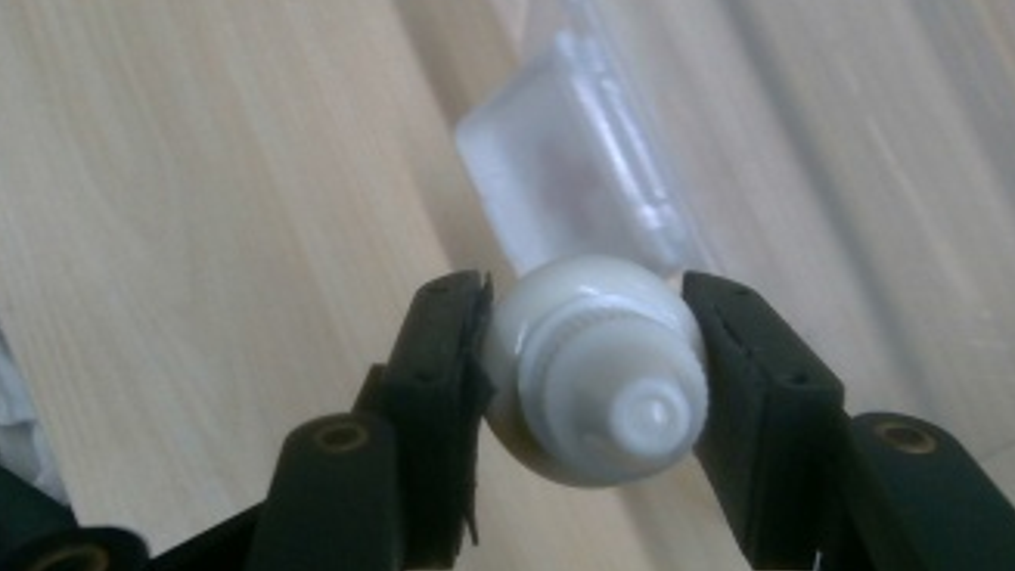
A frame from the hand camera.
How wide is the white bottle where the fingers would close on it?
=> ~0.026 m
